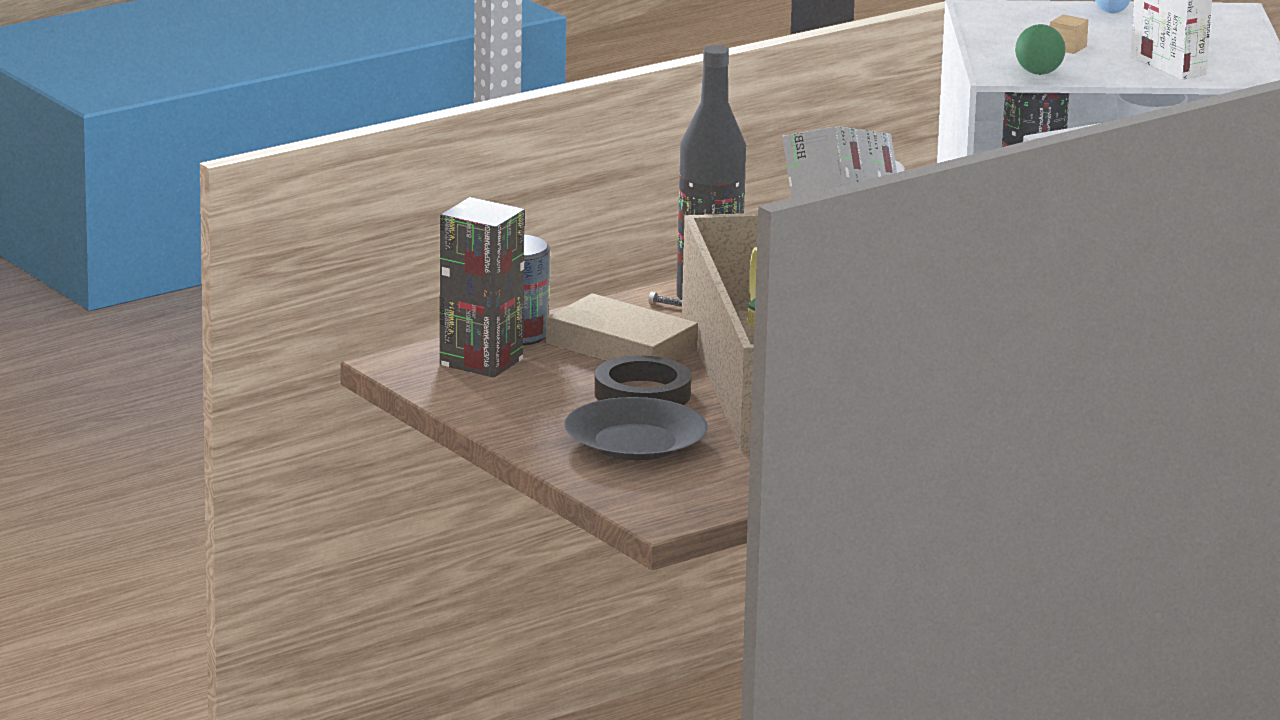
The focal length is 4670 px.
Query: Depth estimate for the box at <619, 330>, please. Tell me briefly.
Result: The distance from the camera to the box at <619, 330> is 17.2 ft.
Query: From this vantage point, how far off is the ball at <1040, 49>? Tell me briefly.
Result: From where the picture was taken, the ball at <1040, 49> is about 17.1 ft away.
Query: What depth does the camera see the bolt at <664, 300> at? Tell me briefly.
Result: The bolt at <664, 300> has a depth from the camera of 17.7 ft.
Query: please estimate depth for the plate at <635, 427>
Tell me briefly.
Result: The distance from the camera to the plate at <635, 427> is 16.6 ft.
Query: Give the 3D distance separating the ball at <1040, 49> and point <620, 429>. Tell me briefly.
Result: Between the ball at <1040, 49> and point <620, 429>, the distance is 2.1 ft.
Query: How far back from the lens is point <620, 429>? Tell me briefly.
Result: Point <620, 429> has a depth from the camera of 16.6 ft.
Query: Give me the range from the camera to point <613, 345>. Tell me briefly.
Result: Relative to the camera, point <613, 345> sits at a depth of 17.2 ft.
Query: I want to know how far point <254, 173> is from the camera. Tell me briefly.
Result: The estimated depth of point <254, 173> from the camera is 17.7 ft.
